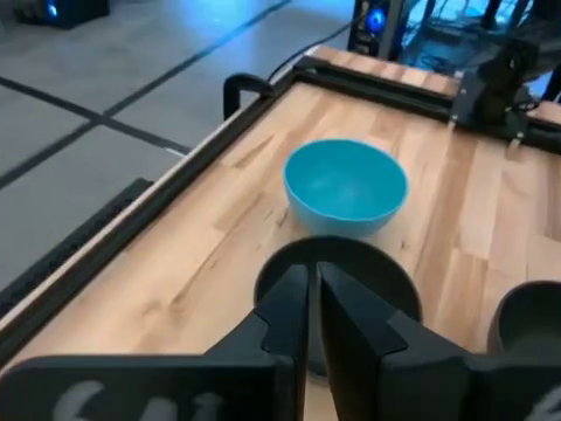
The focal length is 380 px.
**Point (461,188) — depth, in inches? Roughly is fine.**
22

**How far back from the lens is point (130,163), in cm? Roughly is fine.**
184

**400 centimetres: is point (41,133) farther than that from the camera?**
No

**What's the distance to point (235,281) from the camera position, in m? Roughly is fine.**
0.43

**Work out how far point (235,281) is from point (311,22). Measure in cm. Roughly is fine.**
331

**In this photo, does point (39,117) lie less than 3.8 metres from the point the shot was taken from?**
Yes

